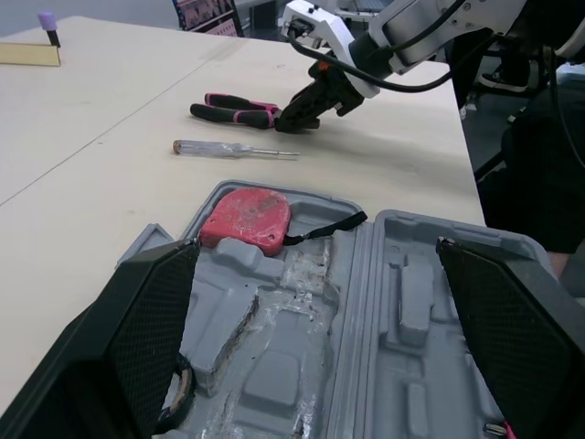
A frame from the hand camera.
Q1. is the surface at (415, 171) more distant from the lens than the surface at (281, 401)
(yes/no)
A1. yes

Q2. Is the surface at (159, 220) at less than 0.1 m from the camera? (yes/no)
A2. no

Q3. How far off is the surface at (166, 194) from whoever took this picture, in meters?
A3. approximately 0.326 m

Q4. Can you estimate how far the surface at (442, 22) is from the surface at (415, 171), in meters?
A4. approximately 0.135 m

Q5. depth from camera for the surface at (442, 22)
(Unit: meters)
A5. approximately 0.297 m

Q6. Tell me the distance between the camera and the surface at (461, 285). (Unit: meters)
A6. approximately 0.090 m

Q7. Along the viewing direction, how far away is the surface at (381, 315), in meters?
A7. approximately 0.211 m

